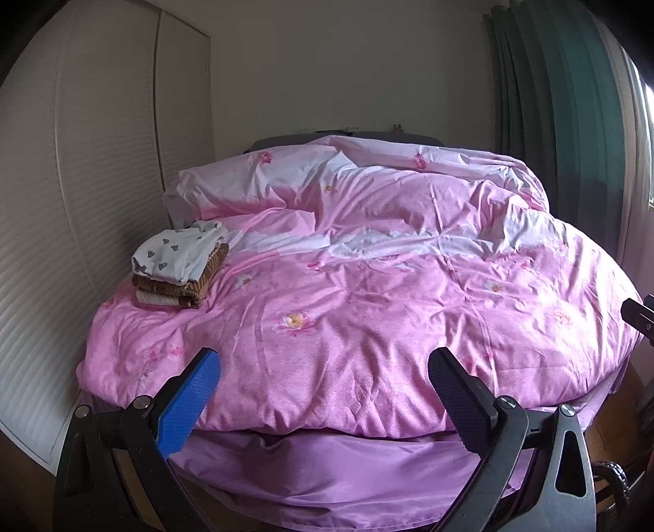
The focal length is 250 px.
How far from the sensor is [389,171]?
80.5 cm

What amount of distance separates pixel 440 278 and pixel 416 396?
0.31 m

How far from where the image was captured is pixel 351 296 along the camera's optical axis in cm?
51.0

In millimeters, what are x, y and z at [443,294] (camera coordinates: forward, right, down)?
(499, 257, 35)

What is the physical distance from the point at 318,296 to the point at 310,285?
0.133 ft

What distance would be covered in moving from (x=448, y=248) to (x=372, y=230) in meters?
0.23

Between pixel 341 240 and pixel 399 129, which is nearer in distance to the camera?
pixel 341 240

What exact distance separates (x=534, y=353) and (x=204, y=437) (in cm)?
60.5

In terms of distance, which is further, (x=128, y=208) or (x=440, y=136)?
(x=440, y=136)

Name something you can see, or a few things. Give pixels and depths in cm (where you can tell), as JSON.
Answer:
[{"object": "pillow", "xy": [254, 184], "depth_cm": 82.3}, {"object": "slatted wardrobe doors", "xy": [61, 205]}, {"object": "pink duvet", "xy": [368, 311], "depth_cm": 44.0}]

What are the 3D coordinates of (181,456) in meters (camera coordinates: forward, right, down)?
(0.289, -0.236, 0.296)

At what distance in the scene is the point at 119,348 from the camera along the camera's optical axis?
1.311 feet

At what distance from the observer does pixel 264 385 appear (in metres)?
0.34

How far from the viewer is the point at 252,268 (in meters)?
0.58

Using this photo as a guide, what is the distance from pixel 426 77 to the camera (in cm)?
175.6

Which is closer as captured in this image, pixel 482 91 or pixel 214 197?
pixel 214 197

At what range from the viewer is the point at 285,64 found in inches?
70.30

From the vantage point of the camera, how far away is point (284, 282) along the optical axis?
528 millimetres
